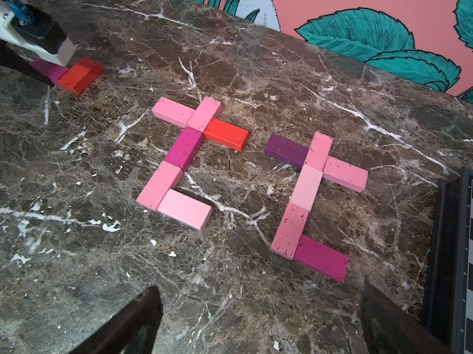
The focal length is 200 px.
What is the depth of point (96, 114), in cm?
30.9
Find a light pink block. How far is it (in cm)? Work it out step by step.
Pixel: (180, 207)
Edges: (162, 199), (208, 219)
Size in pixels = √((208 − 162)² + (219 − 199)²) = 50 px
Actual size ≈ 6.4 cm
Depth = focal length × actual size ÷ size in pixels = 200 × 6.4 ÷ 50 = 25.6 cm
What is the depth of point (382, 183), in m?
0.30
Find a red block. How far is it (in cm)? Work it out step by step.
Pixel: (85, 71)
Edges: (66, 89), (95, 61)
Size in pixels = √((95 − 66)² + (89 − 61)²) = 40 px
Actual size ≈ 6.3 cm
Depth = focal length × actual size ÷ size in pixels = 200 × 6.3 ÷ 40 = 31.5 cm
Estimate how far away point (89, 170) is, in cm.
27.3
